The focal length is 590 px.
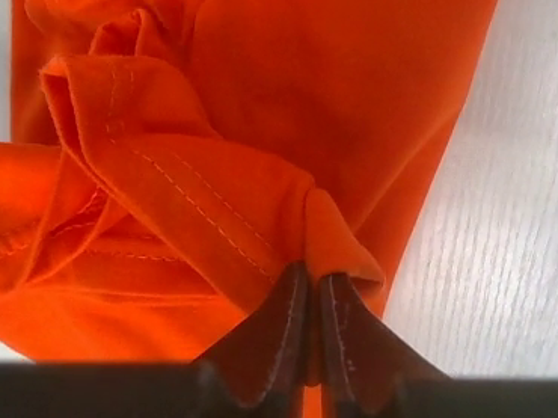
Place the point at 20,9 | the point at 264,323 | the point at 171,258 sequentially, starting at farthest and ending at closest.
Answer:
the point at 20,9
the point at 171,258
the point at 264,323

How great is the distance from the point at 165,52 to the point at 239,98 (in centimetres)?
3.0

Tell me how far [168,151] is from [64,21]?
0.10m

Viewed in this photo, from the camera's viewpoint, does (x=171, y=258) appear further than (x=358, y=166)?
No

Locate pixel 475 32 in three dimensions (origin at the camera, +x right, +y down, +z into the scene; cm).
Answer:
(6.1, -5.4, 17.6)

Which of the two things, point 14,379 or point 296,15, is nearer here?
point 14,379

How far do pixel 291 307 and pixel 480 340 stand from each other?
14.6cm

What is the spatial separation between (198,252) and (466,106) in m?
0.11

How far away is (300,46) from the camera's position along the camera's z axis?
0.19 metres

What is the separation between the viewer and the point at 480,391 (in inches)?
1.28

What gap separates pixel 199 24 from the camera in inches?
7.79

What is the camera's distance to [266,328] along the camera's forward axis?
97 mm

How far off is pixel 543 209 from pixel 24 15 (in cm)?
21.1

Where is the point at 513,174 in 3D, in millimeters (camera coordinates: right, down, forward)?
(82, -12, 201)

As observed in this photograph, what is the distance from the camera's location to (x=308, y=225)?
0.487 ft

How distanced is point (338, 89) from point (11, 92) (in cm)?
14.5

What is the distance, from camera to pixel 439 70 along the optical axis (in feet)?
0.60

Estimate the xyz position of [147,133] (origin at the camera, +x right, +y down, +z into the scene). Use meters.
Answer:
(-0.036, -0.021, 0.162)

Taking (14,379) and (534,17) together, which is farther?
(534,17)

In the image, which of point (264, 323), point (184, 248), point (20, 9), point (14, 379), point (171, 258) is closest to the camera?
point (14, 379)

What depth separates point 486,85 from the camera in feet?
0.64

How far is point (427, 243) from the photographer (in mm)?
222

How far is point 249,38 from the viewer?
19.5 centimetres
